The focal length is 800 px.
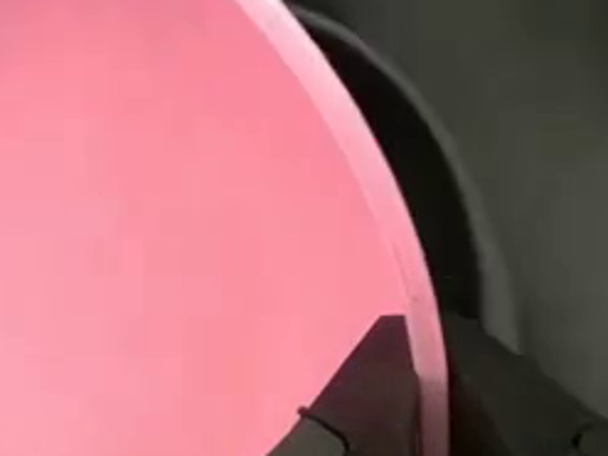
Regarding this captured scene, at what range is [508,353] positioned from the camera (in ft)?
0.294

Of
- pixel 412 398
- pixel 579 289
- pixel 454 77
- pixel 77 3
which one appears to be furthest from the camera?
pixel 454 77

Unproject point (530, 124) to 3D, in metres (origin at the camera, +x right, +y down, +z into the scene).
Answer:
(0.073, -0.033, 0.253)

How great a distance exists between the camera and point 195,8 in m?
0.118

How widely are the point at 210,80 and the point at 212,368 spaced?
5.1 centimetres

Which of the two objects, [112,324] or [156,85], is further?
[112,324]

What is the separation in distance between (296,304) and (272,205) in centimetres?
1.6

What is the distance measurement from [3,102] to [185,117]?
0.037 m

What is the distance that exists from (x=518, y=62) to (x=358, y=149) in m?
0.186

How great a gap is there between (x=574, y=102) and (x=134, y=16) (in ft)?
0.553

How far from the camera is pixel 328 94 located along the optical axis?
9.1 cm

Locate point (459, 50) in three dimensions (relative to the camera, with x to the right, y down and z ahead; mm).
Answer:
(53, -61, 269)

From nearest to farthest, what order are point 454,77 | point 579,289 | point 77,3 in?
point 77,3, point 579,289, point 454,77

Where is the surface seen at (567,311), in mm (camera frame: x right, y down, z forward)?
(79, 25, 235)

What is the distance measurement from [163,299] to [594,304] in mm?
141

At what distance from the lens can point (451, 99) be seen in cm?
26.5

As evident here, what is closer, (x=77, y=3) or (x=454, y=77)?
(x=77, y=3)

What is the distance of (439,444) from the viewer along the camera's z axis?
0.088m

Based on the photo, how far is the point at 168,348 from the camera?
148 millimetres

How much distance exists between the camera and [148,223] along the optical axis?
14.5cm

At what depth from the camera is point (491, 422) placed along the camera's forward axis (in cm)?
7.4

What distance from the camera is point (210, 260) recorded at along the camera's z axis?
141 mm
